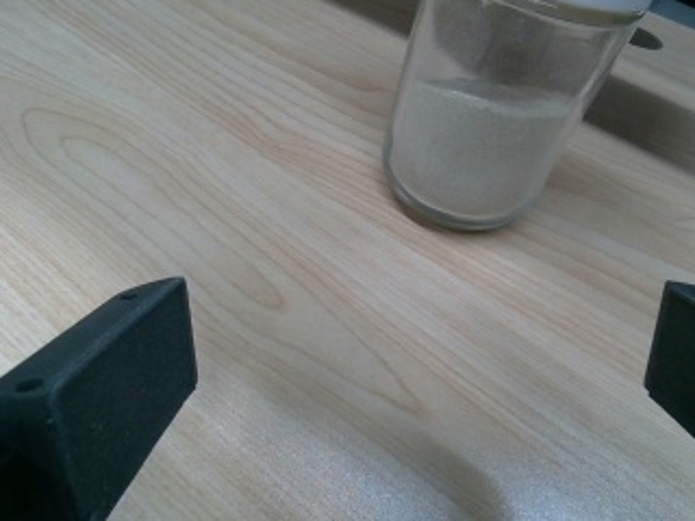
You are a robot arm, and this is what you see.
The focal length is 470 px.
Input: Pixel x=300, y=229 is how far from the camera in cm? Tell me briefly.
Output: Maybe 11.1 centimeters.
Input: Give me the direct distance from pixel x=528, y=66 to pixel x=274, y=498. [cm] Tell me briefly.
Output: Roughly 8.6 centimeters in a straight line.
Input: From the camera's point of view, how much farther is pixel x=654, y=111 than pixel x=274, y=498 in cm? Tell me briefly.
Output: Estimated 11.3 centimeters.
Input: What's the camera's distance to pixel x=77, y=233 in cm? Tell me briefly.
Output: Close to 10.1 centimeters.
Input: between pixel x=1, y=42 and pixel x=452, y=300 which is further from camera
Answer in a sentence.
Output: Pixel x=1, y=42 is further away.
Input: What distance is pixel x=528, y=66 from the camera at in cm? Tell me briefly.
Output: Estimated at 8.5 centimeters.
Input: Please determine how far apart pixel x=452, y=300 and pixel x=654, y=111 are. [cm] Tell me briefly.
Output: Looks like 15.0 centimeters.
